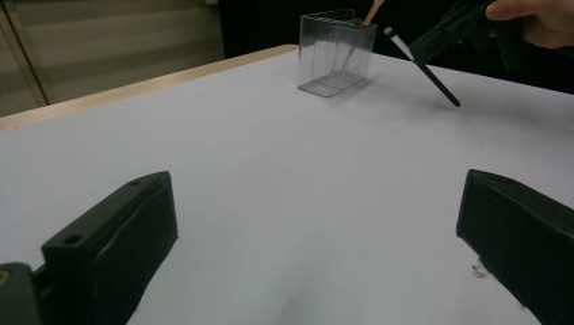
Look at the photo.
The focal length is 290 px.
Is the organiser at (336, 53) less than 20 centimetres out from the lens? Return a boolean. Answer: false
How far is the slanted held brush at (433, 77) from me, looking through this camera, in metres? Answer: Roughly 0.391 metres from the viewpoint.
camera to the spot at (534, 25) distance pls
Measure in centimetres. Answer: 34.2 centimetres from the camera.
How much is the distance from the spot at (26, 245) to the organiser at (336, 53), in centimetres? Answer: Close to 36.7 centimetres.
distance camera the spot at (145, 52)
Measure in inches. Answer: It's 58.3 inches away.
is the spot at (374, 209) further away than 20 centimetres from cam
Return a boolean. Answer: true
